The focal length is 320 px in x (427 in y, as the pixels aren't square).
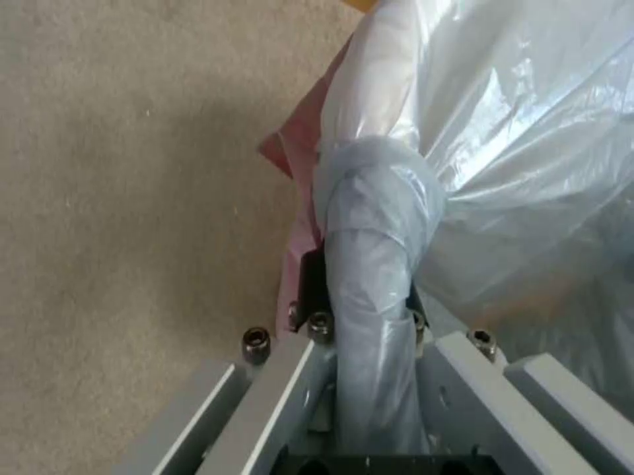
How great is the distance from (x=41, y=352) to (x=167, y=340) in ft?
0.313

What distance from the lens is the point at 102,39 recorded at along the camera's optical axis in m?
0.316

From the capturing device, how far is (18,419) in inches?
10.08

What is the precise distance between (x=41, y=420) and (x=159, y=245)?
13.5 centimetres

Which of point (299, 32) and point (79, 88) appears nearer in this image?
point (79, 88)

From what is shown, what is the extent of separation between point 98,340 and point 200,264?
0.095 metres

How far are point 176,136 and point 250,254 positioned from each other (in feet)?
0.380

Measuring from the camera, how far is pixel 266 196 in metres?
0.337

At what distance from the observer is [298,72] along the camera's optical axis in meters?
0.375

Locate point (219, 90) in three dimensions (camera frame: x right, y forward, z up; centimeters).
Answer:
(-10.3, 34.4, 11.7)

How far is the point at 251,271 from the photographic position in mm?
321

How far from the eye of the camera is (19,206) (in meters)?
0.274

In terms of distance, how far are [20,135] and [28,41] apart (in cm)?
6.9

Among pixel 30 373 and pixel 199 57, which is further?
pixel 199 57

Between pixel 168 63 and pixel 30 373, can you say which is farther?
pixel 168 63

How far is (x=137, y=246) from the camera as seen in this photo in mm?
297

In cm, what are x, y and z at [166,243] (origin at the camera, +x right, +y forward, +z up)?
(-14.0, 30.4, -0.4)

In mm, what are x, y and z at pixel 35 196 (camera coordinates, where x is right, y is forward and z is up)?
(-243, 279, 26)

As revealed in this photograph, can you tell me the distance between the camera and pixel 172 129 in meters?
0.323

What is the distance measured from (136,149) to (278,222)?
14.5cm

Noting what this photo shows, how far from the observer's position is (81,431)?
0.866 feet
